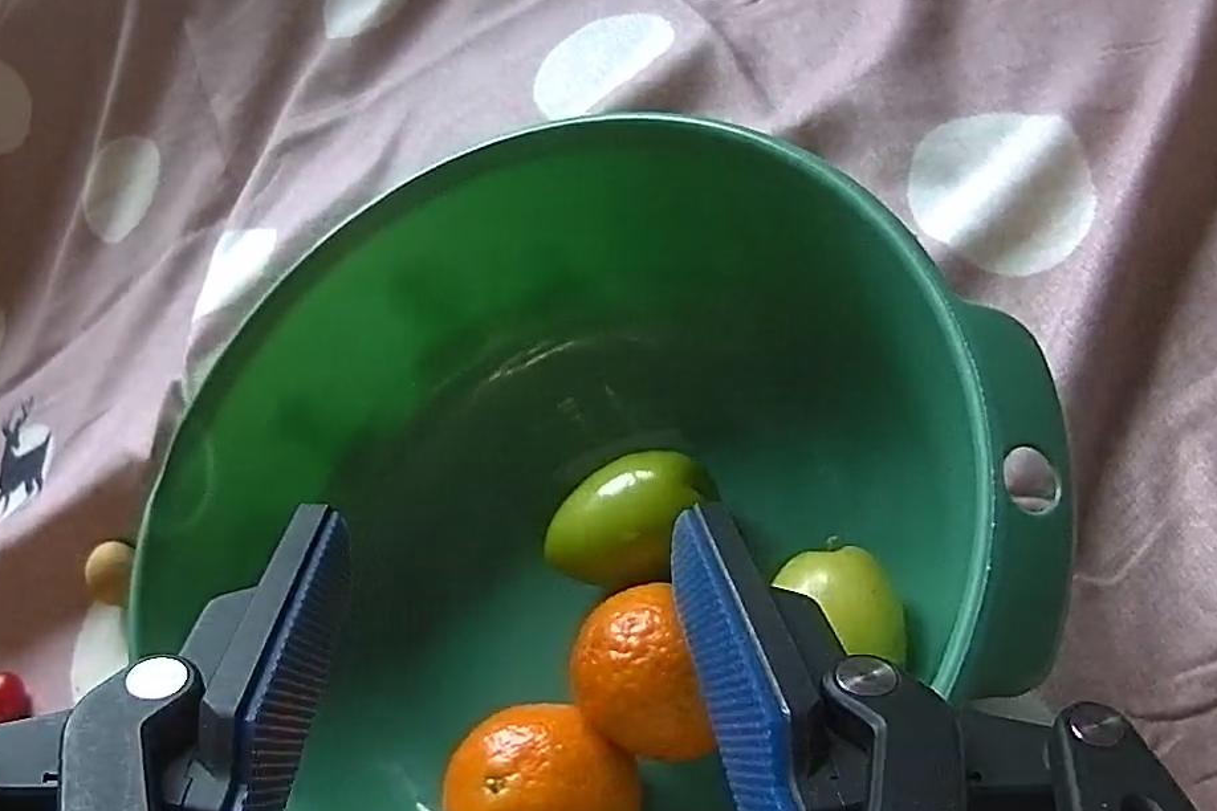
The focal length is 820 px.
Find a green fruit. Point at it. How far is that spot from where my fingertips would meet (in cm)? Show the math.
Where the fingertips would meet: at (525, 536), depth ≈ 12.9 cm
Green fruit: at (605, 536), depth ≈ 19.0 cm
Forward = object depth - fingertip depth = 19.0 - 12.9 = 6.1 cm
Right of the fingertips ≈ 2.0 cm
Down from the fingertips ≈ 1.7 cm
Distance = √(forward² + right² + down²) = √(6.1² + 2.0² + 1.7²) = 6.6 cm
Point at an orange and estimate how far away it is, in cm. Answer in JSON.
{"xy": [538, 798], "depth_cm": 15.0}
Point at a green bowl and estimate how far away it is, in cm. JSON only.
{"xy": [569, 296], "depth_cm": 25.0}
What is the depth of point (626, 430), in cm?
23.4
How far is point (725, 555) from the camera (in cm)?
10.4
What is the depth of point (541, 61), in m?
0.366
